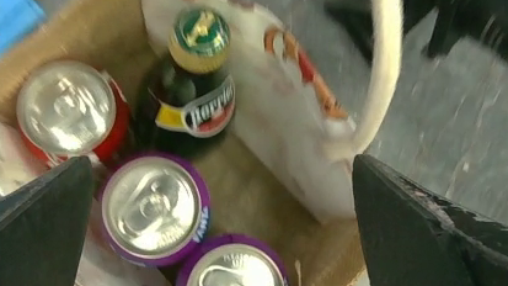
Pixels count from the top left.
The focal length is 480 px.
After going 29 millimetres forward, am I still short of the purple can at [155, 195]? yes
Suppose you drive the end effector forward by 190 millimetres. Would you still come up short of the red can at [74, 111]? no
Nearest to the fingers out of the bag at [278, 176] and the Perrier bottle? Perrier bottle
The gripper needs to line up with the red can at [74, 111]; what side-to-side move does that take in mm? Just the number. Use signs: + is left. 83
